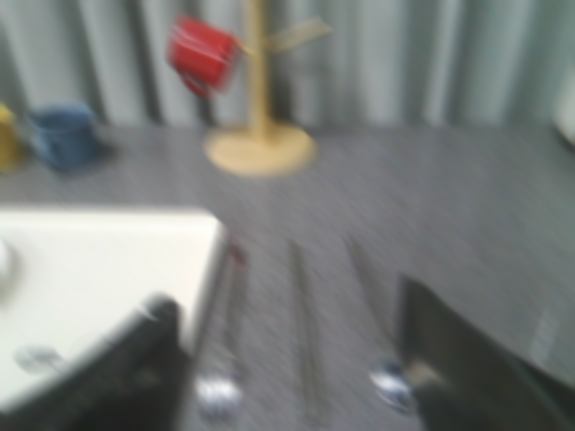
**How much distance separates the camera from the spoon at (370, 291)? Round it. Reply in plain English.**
Judging by eye, the spoon at (370, 291) is 38 centimeters from the camera.

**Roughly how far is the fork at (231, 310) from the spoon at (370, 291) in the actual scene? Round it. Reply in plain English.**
Straight-line distance, the fork at (231, 310) to the spoon at (370, 291): 12 centimeters.

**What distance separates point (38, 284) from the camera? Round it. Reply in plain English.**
Measured from the camera, point (38, 284) is 40 centimeters away.

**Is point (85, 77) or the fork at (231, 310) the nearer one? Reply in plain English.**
Between point (85, 77) and the fork at (231, 310), the one that comes first in depth is the fork at (231, 310).

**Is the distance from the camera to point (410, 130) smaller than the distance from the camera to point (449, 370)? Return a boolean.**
false

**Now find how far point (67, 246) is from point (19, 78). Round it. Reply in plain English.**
Straight-line distance, point (19, 78) to point (67, 246): 42 centimeters.

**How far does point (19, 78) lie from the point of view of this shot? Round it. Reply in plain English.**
Along the camera's viewing axis, point (19, 78) is 71 centimeters out.

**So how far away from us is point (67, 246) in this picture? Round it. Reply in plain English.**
Relative to the camera, point (67, 246) sits at a depth of 45 centimeters.

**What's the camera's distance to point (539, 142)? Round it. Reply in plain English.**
The camera is separated from point (539, 142) by 62 centimeters.

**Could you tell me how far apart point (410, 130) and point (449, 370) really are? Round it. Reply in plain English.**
Straight-line distance, point (410, 130) to point (449, 370): 62 centimeters.

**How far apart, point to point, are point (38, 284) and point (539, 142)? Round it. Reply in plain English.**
Straight-line distance, point (38, 284) to point (539, 142): 64 centimeters.

